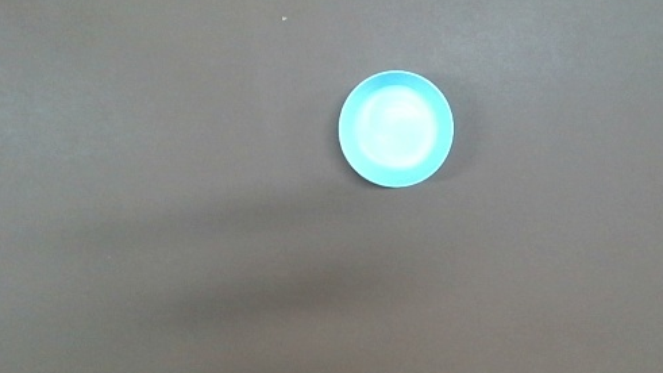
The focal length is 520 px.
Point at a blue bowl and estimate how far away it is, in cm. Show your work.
Location: (397, 129)
Opposite edges: (396, 70), (396, 187)
Span in pixels = 187 - 70 = 117 px
Real span ≈ 12.4 cm
Depth = focal length * real span / span in pixels = 520 * 12.4 / 117 = 55.1 cm
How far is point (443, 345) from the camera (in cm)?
63.7
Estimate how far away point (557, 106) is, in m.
0.58
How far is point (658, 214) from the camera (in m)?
0.60
